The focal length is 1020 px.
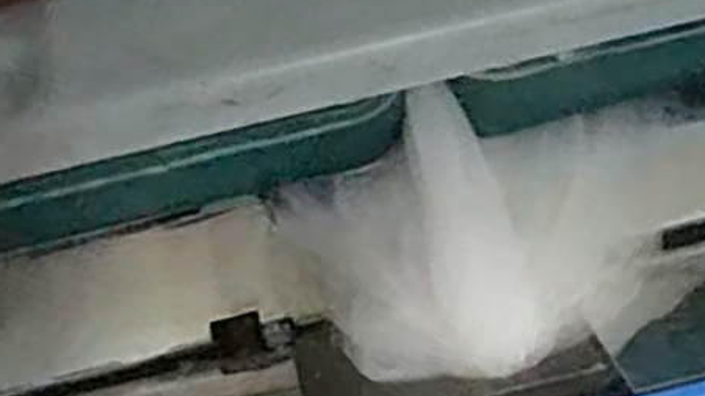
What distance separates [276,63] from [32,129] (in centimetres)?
13.5

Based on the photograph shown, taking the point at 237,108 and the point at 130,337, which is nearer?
the point at 237,108

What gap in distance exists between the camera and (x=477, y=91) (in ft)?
2.069

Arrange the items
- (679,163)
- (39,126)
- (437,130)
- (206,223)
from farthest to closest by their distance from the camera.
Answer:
(679,163), (206,223), (437,130), (39,126)

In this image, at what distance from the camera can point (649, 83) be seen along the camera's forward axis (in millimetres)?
688

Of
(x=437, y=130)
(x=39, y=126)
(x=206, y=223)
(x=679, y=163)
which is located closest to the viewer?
(x=39, y=126)

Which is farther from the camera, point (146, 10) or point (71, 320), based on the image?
point (71, 320)

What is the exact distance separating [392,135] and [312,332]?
0.144 meters

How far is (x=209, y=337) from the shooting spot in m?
0.684

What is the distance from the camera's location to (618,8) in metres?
0.588

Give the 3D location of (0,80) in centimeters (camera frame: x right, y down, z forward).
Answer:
(-15.8, -5.3, 46.5)

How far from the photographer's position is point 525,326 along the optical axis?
1.990 feet

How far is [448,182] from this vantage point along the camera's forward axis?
626 mm

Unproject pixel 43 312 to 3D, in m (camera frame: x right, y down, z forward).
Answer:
(-0.205, 0.076, 0.686)

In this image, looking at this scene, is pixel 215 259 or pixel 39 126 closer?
pixel 39 126

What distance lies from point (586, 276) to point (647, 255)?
5.7 centimetres

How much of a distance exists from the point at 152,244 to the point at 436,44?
0.252 m

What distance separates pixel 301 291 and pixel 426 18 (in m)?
0.211

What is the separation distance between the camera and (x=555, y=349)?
60.4cm

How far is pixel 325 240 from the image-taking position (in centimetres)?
68.8

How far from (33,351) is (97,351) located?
0.133 feet

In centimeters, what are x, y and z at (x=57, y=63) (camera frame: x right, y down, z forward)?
(-16.6, -7.6, 58.1)

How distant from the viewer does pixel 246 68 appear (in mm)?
559
